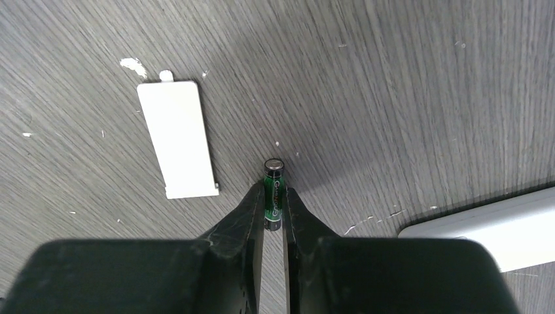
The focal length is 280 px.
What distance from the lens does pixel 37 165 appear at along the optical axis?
0.14 m

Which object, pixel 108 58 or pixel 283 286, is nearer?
pixel 108 58

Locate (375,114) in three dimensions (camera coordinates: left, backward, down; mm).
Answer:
(-44, -129, -20)

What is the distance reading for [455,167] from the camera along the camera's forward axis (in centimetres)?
15.0

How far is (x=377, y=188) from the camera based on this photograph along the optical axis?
0.16 metres

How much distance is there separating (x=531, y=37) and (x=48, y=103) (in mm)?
200

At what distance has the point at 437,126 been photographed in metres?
0.14

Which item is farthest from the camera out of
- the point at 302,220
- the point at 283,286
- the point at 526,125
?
the point at 283,286

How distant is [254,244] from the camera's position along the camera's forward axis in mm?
80

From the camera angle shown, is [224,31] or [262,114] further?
[262,114]

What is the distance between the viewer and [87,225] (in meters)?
0.16

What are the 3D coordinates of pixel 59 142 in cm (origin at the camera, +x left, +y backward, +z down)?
(10.1, -12.9, -0.7)

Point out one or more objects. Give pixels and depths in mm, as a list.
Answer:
- battery cover (177, 139): 127 mm
- green-wrapped battery (273, 186): 139 mm

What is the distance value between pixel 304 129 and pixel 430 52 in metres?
0.06

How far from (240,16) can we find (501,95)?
0.12 meters

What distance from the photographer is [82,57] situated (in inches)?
4.26

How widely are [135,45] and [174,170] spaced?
5.7 centimetres

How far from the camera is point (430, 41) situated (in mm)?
112
